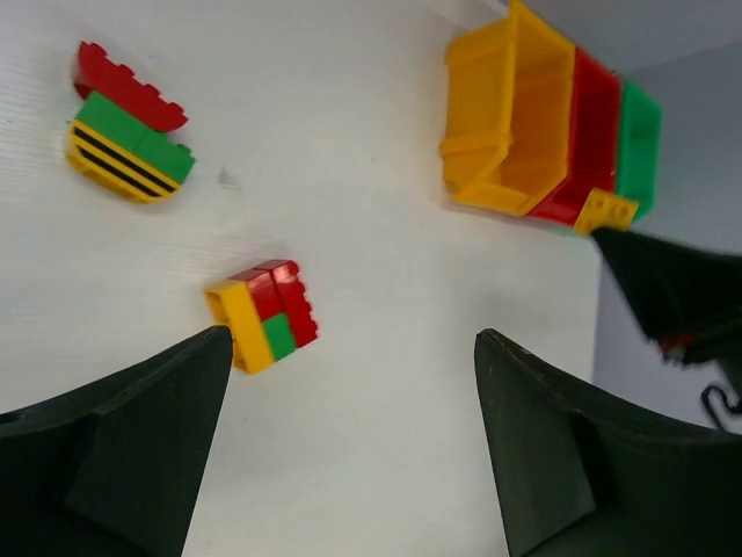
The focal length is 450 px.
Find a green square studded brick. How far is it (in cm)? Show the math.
Location: (276, 330)
Edges: (273, 317), (286, 355)
Size in the image = √((286 - 273)² + (355 - 317)²) = 40 px
True size ≈ 3.0 cm
Distance = focal length · true size / size in the image = 450 · 3.0 / 40 = 33.8 cm
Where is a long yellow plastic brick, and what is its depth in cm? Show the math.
Location: (227, 296)
Edges: (222, 281), (258, 372)
Size in the image = √((258 - 222)² + (372 - 281)²) = 98 px
True size ≈ 6.7 cm
Distance = focal length · true size / size in the image = 450 · 6.7 / 98 = 30.8 cm
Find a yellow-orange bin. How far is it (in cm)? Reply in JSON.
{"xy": [511, 69], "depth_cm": 40.3}
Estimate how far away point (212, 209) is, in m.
0.318
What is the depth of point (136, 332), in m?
0.291
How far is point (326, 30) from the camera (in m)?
0.369
